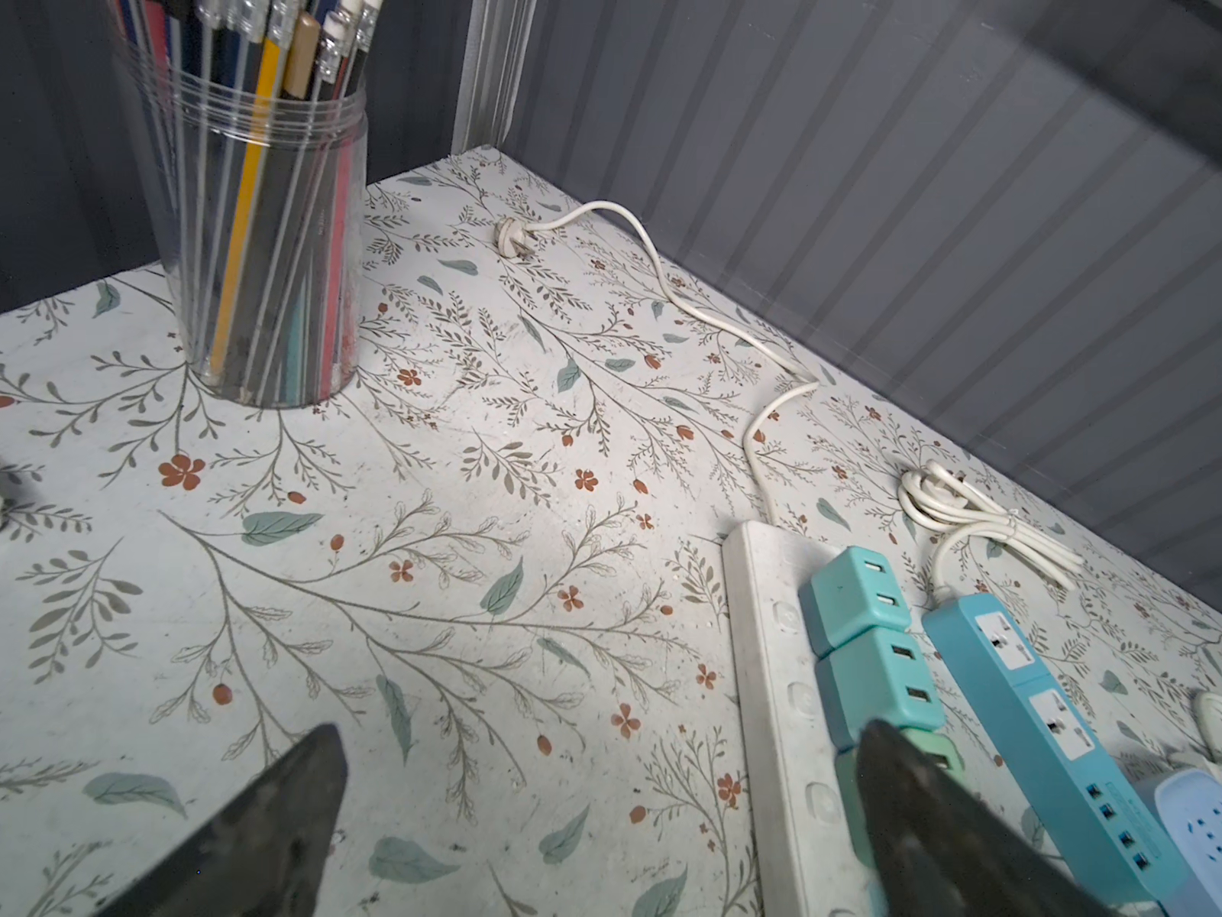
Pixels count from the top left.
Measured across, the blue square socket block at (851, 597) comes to 49 mm.
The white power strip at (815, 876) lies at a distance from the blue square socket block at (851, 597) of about 113 mm.
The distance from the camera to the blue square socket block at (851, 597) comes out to 259 mm.
